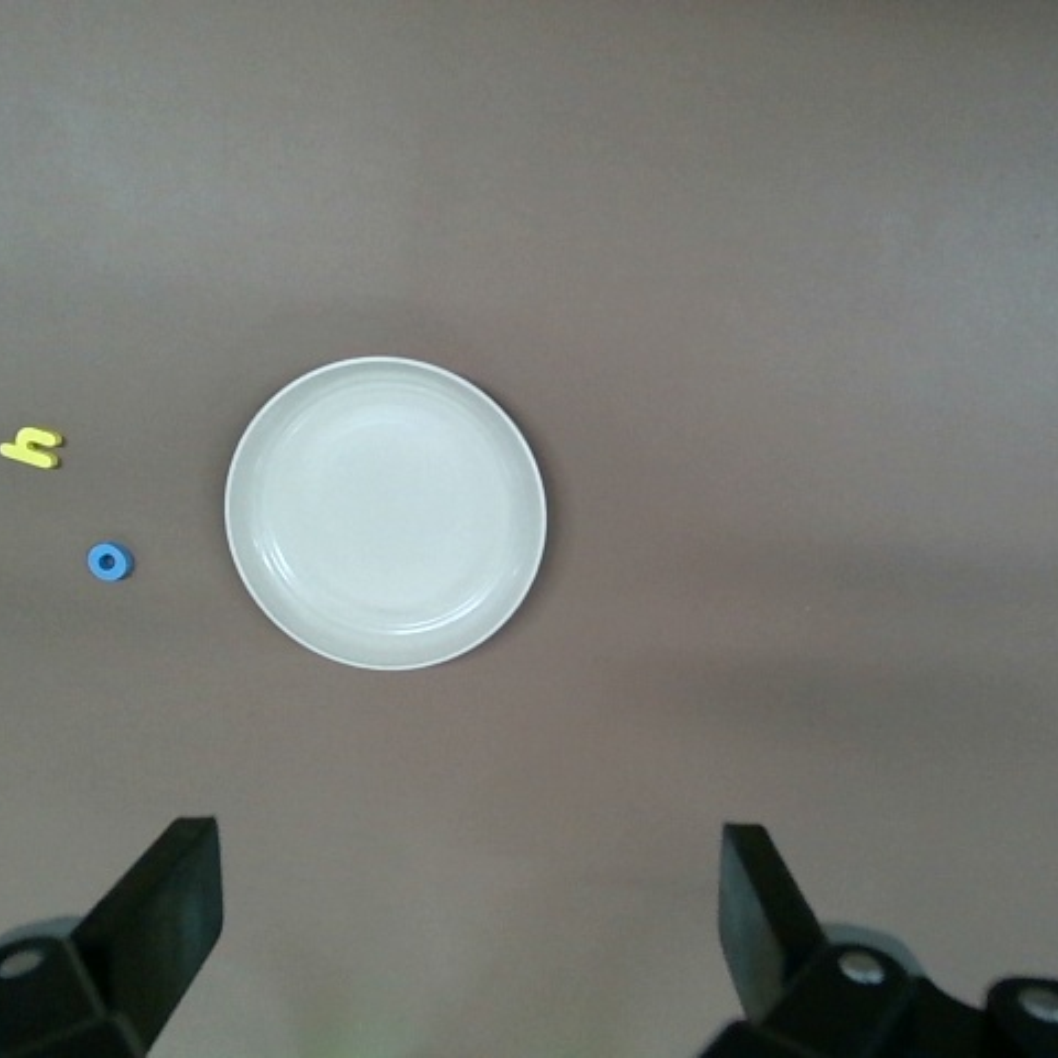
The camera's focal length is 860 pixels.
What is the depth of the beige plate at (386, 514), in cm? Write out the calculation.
Actual size ≈ 20.0 cm
Opposite edges: (225, 513), (547, 513)
Apparent size = 547 - 225 = 322 px
Distance = focal length * actual size / apparent size = 860 * 20.0 / 322 = 53.4 cm
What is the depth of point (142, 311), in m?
0.528
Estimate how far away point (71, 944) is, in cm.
11.3
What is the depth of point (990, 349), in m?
0.529
